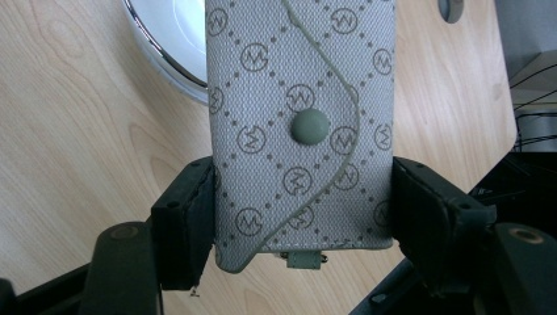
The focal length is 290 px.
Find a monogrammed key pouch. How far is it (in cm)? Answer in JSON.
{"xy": [298, 131], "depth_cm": 8.2}
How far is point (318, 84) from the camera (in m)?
0.082
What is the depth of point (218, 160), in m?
0.086
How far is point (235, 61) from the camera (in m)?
0.081
